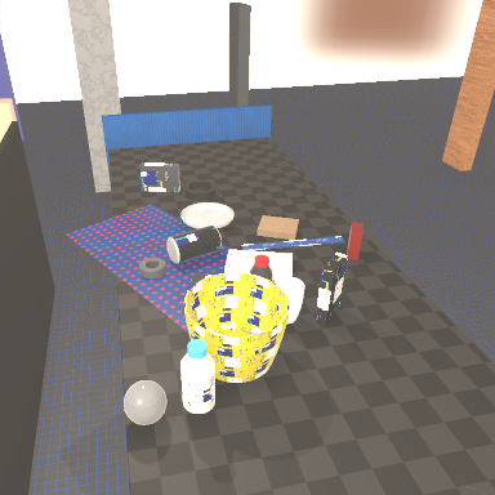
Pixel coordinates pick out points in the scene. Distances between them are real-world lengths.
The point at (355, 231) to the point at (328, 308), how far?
27.5 centimetres.
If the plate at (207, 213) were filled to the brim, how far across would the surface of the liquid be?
14.5 centimetres.
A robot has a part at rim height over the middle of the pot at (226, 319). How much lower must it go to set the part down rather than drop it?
11.8 centimetres.
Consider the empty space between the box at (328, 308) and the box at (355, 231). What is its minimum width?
19.0 centimetres.
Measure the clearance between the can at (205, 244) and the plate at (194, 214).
5.8 centimetres.
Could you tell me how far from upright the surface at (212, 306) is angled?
10°.
